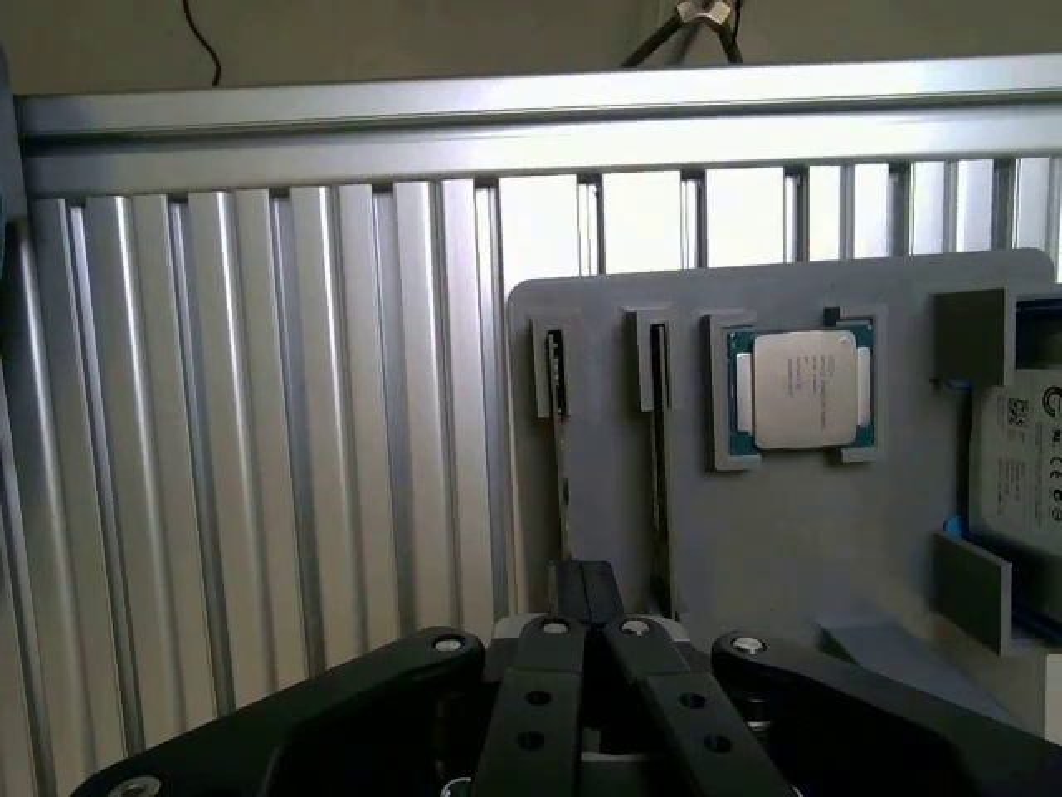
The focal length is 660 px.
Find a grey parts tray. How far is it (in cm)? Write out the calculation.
Position in the image: (775, 532)
Edges: (517, 467), (966, 442)
Size in pixels = sqrt((966 - 517)^2 + (467 - 442)^2) = 450 px
Actual size: about 17.6 cm
Distance = focal length * actual size / size in pixels = 660 * 17.6 / 450 = 25.8 cm
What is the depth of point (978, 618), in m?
0.232
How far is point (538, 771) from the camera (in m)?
0.071
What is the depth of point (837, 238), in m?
0.254
